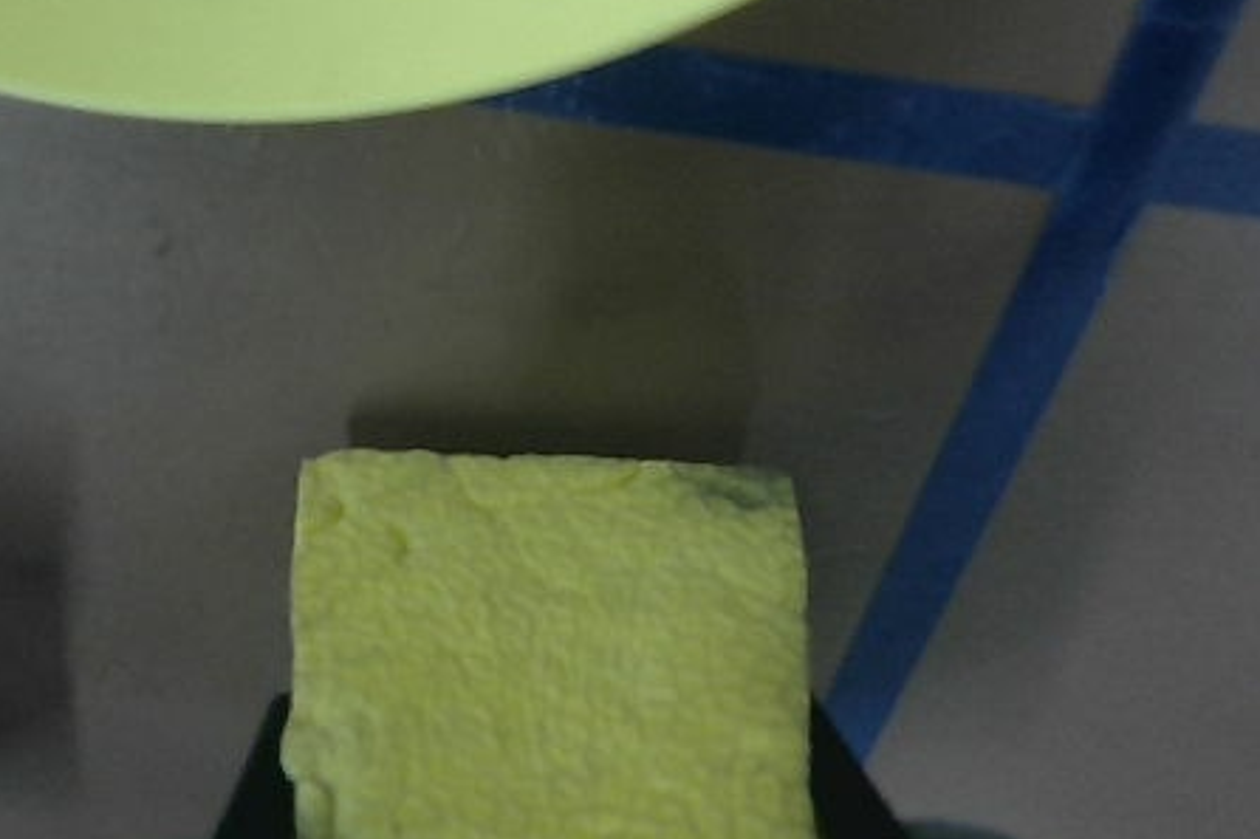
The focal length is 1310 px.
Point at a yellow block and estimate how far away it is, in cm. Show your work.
Location: (543, 696)
Opposite edges: (292, 700), (809, 700)
Size in the image = 809 - 292 = 517 px
Physical size ≈ 5.2 cm
Distance = focal length * physical size / size in the image = 1310 * 5.2 / 517 = 13.2 cm
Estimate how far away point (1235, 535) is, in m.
0.169
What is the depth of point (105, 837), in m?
0.223
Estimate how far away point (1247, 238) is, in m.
0.145
